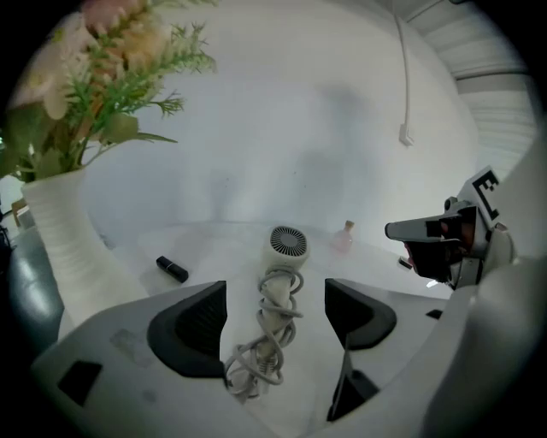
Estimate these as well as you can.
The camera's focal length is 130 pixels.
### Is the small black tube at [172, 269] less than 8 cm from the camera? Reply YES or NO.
NO.

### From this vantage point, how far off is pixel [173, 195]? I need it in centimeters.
Around 45.0 cm.

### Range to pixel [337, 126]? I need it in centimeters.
Around 40.4 cm.

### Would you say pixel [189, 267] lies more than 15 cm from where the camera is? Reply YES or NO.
YES.

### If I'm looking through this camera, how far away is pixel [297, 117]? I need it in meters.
Around 0.388 m.

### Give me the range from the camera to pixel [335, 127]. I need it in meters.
Around 0.405 m.

